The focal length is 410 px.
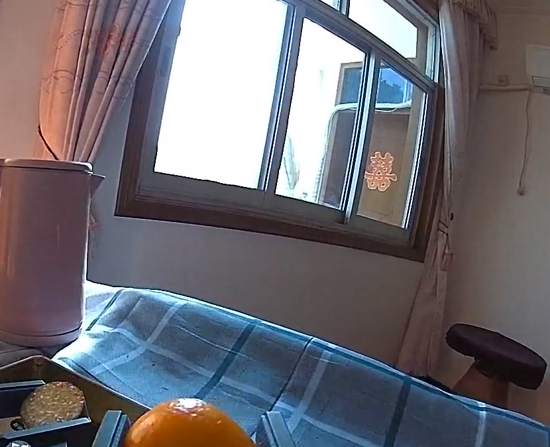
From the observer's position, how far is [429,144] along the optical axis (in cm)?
231.9

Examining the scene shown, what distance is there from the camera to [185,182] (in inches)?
55.90

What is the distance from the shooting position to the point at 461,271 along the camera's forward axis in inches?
96.62

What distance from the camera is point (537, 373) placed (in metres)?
1.606

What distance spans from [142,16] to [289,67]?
0.725 meters

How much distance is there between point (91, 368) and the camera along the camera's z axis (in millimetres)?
384

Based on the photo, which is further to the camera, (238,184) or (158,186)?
(238,184)

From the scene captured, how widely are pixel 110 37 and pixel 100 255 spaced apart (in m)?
0.672

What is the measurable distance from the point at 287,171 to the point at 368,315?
0.922 metres

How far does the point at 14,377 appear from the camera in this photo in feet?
0.922

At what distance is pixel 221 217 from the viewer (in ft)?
4.774

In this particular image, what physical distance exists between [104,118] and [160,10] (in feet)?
1.270

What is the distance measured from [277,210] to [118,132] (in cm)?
75.2

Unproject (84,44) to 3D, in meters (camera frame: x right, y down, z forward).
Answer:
(-0.486, -0.529, 0.972)

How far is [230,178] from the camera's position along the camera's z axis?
1.584 metres

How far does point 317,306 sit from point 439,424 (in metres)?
1.492

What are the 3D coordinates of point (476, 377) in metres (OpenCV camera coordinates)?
(1.097, 0.719, 1.845)

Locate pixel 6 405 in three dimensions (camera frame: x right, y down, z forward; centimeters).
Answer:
(-13.0, 8.5, 15.2)

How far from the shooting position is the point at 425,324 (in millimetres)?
2303

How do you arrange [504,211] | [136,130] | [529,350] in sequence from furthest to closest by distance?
1. [504,211]
2. [529,350]
3. [136,130]

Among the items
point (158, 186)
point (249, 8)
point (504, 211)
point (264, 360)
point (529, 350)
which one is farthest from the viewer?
point (504, 211)

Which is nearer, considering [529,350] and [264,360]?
[264,360]

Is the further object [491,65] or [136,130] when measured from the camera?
[491,65]
